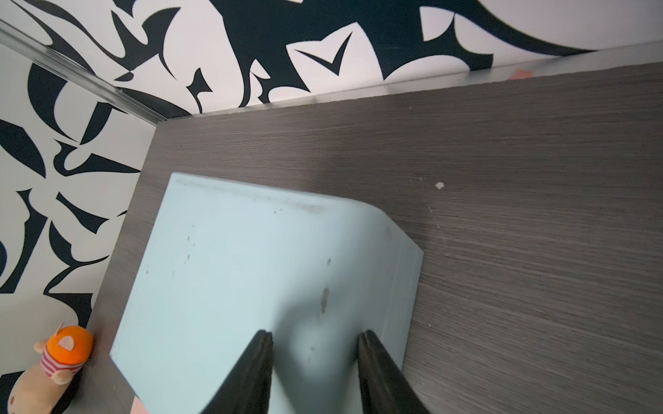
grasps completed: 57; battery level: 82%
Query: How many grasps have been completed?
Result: 57 grasps
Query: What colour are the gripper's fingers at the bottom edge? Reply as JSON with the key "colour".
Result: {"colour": "black"}
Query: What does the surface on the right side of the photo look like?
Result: It has a streaky, wood-like grain.
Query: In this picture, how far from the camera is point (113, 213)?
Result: Maybe 24.8 inches.
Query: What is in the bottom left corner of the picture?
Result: It is a small toy figure with an orange top on its head.
